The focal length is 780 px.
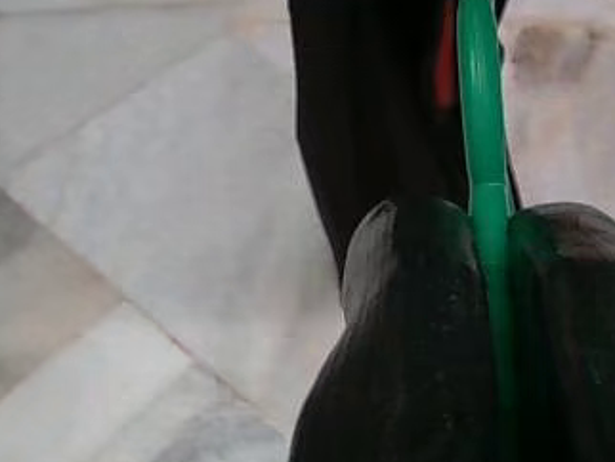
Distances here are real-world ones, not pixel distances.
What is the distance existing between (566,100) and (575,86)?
0.021m

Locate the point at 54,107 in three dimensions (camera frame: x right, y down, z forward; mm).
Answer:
(-288, -144, 939)

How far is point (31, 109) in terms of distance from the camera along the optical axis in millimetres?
944

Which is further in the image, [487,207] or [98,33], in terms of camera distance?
[98,33]

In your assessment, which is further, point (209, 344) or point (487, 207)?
point (209, 344)

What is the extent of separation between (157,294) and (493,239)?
790mm

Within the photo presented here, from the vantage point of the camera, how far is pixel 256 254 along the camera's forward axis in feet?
2.768

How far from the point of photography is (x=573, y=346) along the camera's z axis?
6.1cm

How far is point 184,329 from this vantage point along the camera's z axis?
0.836 m

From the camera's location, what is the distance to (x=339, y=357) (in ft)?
0.225

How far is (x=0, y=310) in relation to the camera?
0.886 m

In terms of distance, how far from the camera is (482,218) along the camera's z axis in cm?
8.8

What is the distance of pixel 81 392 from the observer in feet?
2.757

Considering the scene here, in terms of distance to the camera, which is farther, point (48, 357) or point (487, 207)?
point (48, 357)

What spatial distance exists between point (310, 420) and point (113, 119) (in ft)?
2.937

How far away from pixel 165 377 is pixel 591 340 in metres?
0.795

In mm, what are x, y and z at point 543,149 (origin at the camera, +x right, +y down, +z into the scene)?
(261, -89, 825)

